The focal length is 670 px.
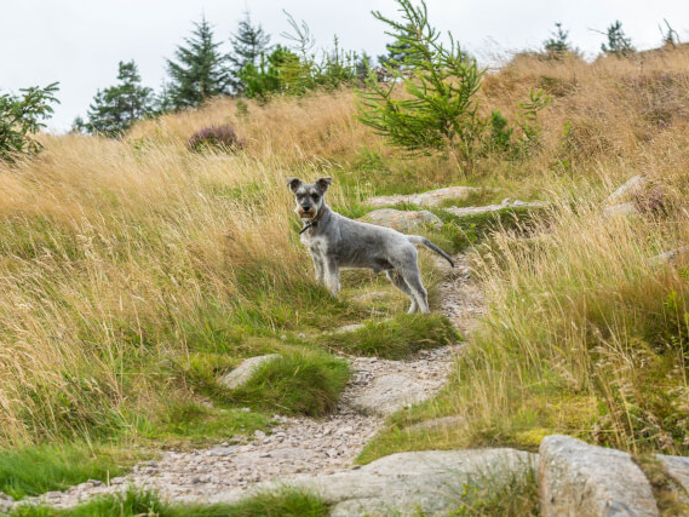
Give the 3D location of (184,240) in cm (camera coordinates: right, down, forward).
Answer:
(-212, -24, 890)

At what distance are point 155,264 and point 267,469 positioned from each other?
4388 millimetres

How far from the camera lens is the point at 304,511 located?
11.9 feet

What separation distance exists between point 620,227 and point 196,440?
445 centimetres

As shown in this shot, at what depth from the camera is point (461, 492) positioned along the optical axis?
3648 mm

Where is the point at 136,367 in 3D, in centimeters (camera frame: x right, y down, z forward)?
(-194, 101, 624)

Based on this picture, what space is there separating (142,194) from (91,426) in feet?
20.6

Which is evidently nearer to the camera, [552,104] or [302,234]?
[302,234]

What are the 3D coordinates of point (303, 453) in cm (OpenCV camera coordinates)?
(-31, 146, 501)

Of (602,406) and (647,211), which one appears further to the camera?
(647,211)

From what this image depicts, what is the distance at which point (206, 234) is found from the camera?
8.83 m

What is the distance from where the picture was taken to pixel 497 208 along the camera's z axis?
11.5 metres

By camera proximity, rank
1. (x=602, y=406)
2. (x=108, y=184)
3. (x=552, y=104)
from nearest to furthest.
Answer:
(x=602, y=406) → (x=108, y=184) → (x=552, y=104)

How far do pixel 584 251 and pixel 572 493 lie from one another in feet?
12.1

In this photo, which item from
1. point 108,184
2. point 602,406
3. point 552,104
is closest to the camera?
point 602,406

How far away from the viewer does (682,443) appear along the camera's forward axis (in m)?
4.09

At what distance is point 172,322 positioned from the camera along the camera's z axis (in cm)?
708

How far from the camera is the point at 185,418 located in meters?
5.41

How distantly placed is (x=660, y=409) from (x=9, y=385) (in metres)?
5.00

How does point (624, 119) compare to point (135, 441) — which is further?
point (624, 119)

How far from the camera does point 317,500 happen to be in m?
3.66

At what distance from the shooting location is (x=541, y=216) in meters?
10.6

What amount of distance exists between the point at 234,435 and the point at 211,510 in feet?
5.33
